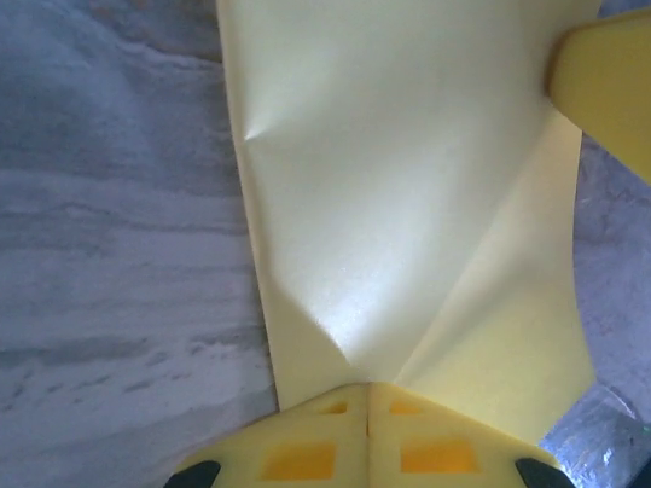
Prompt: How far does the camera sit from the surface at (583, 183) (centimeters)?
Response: Approx. 12.8 centimeters

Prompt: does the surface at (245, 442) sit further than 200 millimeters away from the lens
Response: Nope

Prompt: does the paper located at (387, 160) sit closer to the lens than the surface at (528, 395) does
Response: Yep

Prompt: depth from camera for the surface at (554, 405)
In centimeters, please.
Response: Approx. 16.3 centimeters

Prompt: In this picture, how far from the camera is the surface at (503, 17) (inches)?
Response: Approx. 3.4 inches

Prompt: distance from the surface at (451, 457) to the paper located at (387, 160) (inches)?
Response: Approx. 1.8 inches

